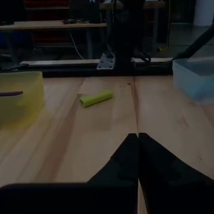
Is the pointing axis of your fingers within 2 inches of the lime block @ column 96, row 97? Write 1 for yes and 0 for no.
0
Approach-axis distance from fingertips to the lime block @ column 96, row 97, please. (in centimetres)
30.8
